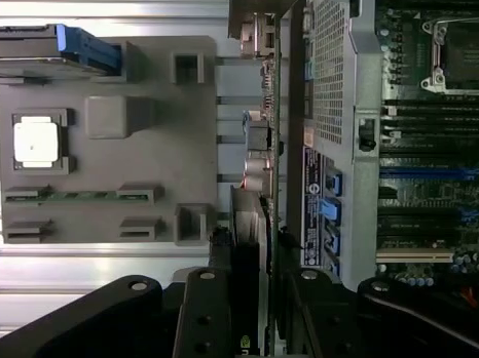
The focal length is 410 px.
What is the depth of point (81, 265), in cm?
41.8
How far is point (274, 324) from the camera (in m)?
0.13
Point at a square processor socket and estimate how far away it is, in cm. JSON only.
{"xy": [474, 50], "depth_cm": 39.2}
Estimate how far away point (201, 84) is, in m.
0.41
